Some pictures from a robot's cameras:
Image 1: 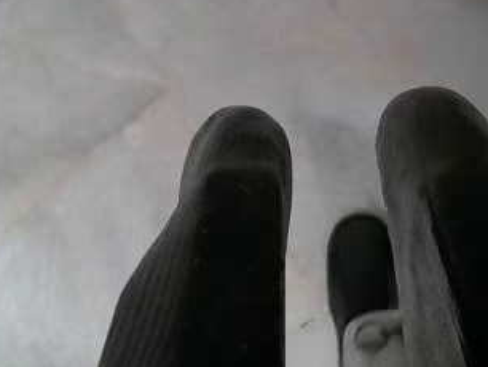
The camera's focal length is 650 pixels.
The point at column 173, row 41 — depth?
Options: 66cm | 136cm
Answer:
66cm
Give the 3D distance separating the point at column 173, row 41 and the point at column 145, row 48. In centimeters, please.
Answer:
3cm.
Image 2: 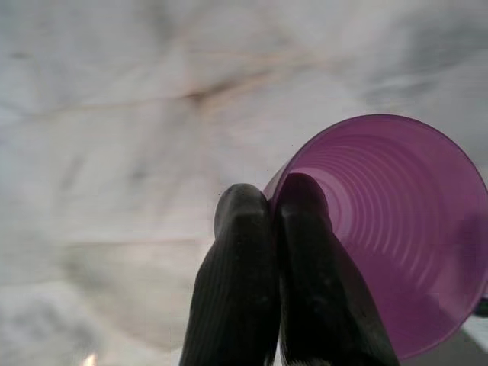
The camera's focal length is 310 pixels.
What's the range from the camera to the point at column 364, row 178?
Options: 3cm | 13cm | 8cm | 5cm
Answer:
13cm
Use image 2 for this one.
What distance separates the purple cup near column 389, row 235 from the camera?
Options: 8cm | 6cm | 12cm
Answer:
12cm
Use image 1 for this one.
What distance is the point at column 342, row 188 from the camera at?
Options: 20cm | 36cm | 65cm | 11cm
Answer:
65cm
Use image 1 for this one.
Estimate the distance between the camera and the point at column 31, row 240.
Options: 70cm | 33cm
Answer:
70cm
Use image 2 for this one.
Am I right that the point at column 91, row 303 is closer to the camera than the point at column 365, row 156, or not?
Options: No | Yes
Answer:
No
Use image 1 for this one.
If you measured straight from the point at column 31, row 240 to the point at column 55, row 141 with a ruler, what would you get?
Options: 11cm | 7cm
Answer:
11cm
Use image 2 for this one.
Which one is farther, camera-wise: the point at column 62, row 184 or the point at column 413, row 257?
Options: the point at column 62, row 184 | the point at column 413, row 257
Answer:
the point at column 62, row 184
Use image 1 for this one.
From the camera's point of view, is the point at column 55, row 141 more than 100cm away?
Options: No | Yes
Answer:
No
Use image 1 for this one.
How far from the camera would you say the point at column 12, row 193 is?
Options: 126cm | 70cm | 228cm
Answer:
70cm
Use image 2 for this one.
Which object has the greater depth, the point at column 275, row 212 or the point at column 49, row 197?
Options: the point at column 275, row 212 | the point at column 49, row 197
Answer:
the point at column 49, row 197
